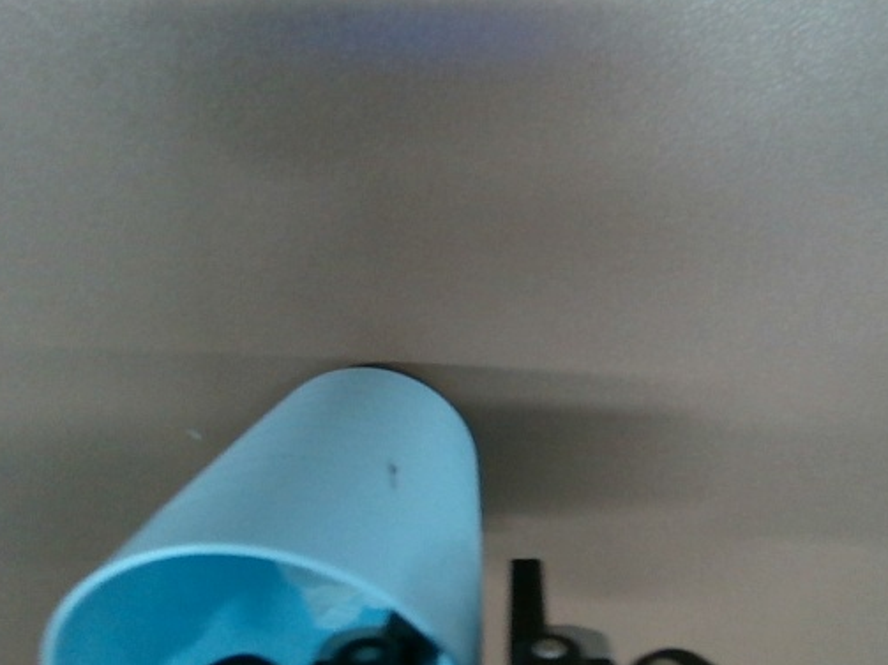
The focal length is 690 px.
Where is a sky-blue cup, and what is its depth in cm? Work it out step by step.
Location: (334, 519)
Edge pixels: (104, 563), (480, 567)
Span in the image = sqrt((480 - 104)**2 + (567 - 563)**2) = 376 px
Physical span ~ 6.6 cm
Distance from the camera = focal length * physical span / span in the image = 690 * 6.6 / 376 = 12.1 cm
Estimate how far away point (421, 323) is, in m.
0.170
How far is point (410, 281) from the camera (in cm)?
16.5
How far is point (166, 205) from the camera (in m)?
0.160
